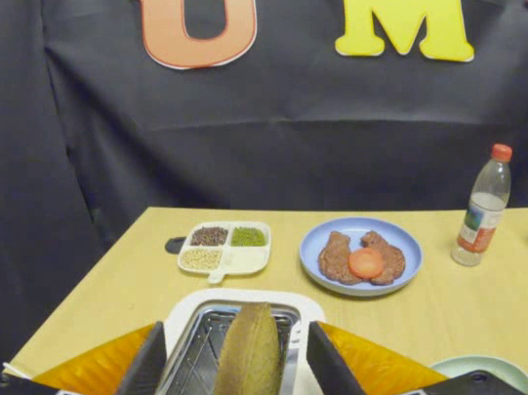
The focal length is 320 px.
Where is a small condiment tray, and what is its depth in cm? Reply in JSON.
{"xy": [241, 256], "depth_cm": 52.6}
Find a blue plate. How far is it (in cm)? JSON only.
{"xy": [353, 225], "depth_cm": 56.7}
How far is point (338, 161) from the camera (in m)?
0.733
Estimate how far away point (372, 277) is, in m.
0.430
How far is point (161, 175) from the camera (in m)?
0.809
